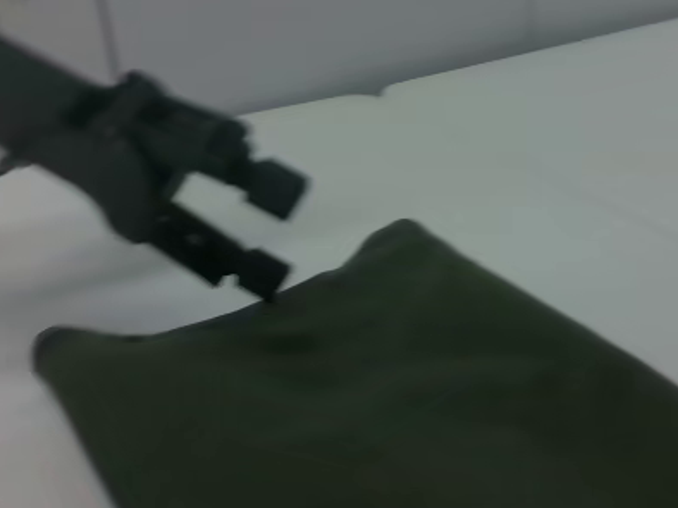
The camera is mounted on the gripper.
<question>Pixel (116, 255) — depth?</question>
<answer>Close to 605 mm.</answer>
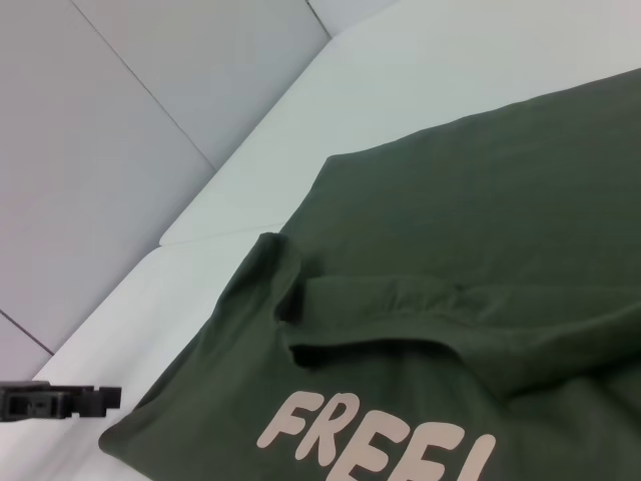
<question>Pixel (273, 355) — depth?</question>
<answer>Close to 483 mm.</answer>
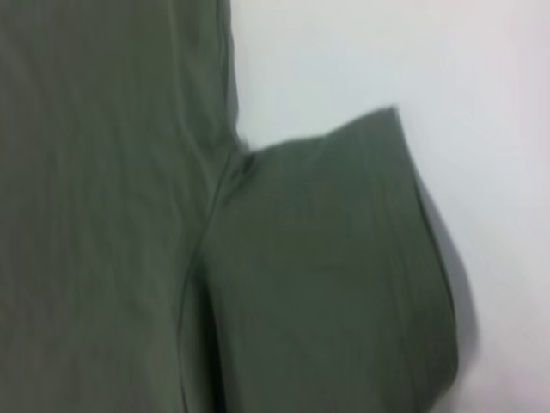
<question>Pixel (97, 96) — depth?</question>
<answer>Close to 348 mm.</answer>
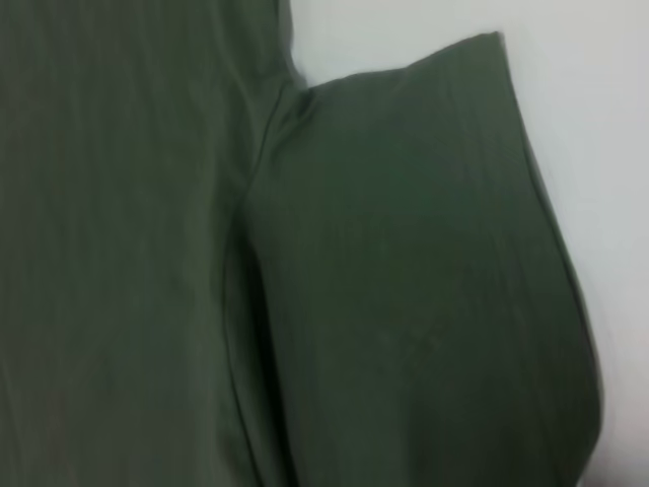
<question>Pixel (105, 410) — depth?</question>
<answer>Close to 299 mm.</answer>
